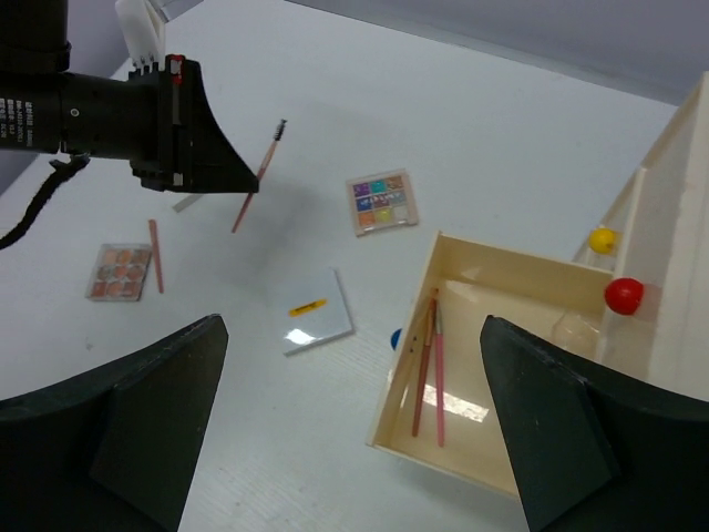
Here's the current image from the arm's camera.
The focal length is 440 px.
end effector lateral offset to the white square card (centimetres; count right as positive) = -3.5
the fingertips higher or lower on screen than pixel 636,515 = higher
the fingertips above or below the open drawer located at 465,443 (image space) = above
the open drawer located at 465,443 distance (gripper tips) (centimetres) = 21.3
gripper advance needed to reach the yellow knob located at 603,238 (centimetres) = 13.7
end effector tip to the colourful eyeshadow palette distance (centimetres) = 35.8
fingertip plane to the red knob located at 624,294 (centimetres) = 5.0
